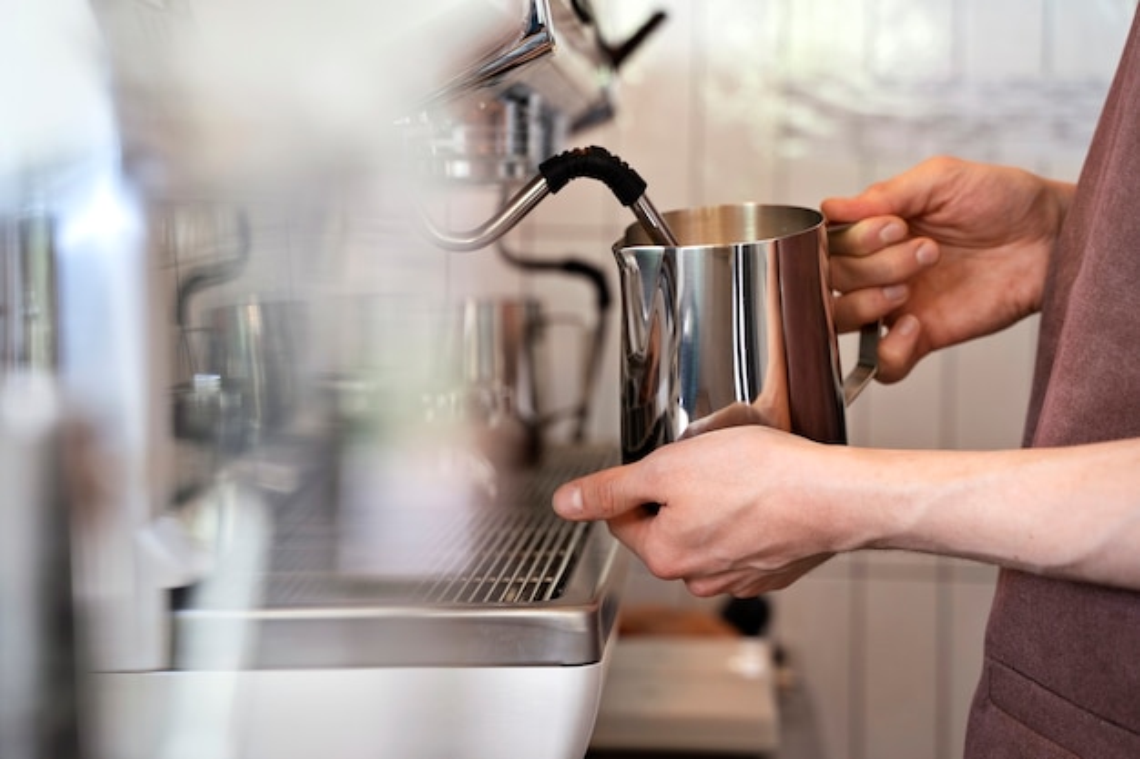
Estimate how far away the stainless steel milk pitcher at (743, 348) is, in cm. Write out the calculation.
Edge pixels: (728, 205), (728, 427)
Actual size ≈ 11.4 cm
Size in the image = 427 − 205 = 222 px
Focal length ≈ 1250 px
Distance from the camera = focal length × actual size ÷ size in the image = 1250 × 11.4 ÷ 222 = 64.2 cm
